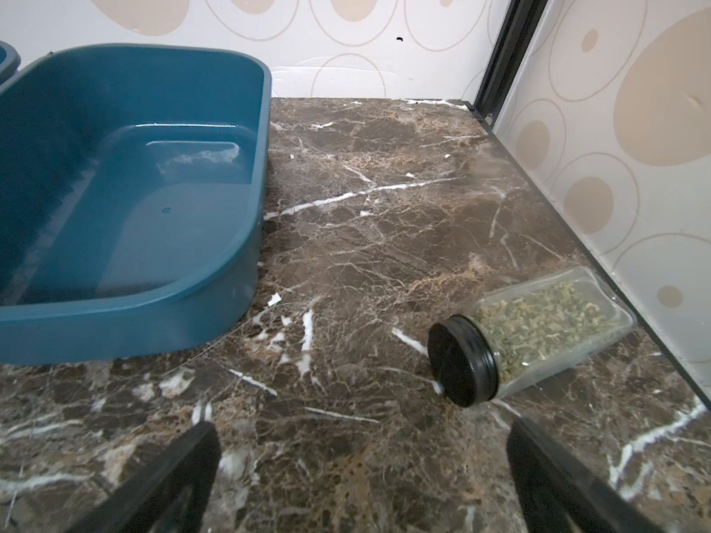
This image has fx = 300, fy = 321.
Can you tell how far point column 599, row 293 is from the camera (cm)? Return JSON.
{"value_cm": 16.8}
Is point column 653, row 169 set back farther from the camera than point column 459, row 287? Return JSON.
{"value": true}
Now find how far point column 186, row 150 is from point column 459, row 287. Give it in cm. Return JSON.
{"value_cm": 25.5}
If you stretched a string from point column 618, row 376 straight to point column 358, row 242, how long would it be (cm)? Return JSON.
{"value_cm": 18.7}
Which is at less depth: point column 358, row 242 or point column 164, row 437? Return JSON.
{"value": "point column 164, row 437"}
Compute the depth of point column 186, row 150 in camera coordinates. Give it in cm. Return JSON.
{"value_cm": 26.7}
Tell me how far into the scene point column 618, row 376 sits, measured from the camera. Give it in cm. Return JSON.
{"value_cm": 18.3}
